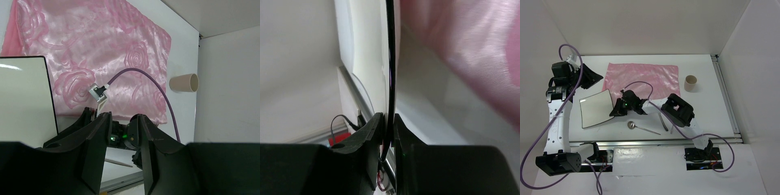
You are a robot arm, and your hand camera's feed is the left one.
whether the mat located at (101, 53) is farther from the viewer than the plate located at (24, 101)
Yes.
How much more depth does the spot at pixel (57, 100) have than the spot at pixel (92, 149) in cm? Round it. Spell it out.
Thirty centimetres.
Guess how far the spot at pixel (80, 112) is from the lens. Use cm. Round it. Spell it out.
Forty-two centimetres.
